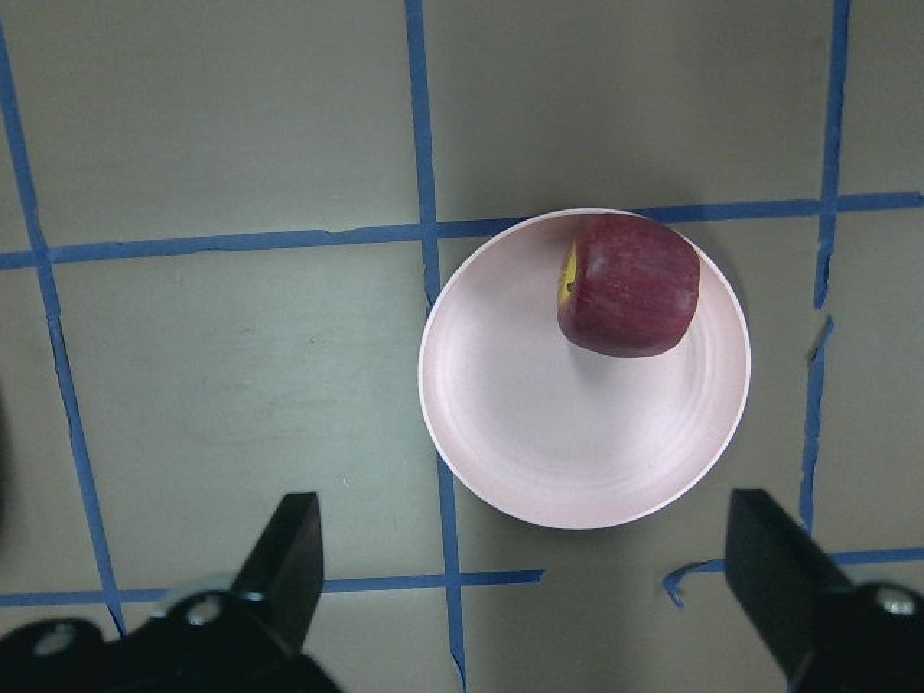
1. How far to the left or right of where the gripper is pointing is the plate at (569, 436)?
44 mm right
2. Fingertips to the apple at (630, 270), what's the distance?
~204 mm
3. What is the depth gap between the gripper fingertips and the plate at (569, 436), along the approach direction only?
~268 mm
